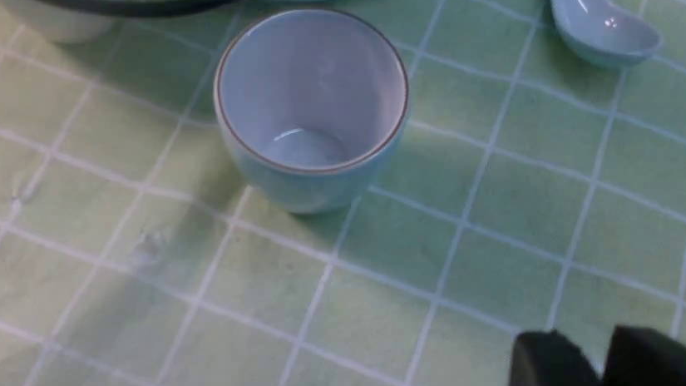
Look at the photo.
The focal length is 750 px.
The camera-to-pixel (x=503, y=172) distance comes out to 35.6 cm.
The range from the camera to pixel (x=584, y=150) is 36.4 cm.
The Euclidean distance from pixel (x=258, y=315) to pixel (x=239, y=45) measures 11.5 cm.
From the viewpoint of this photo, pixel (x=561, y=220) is 34.9 cm away.
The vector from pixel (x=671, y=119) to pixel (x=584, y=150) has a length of 4.8 cm.
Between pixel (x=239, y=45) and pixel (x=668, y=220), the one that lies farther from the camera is pixel (x=668, y=220).
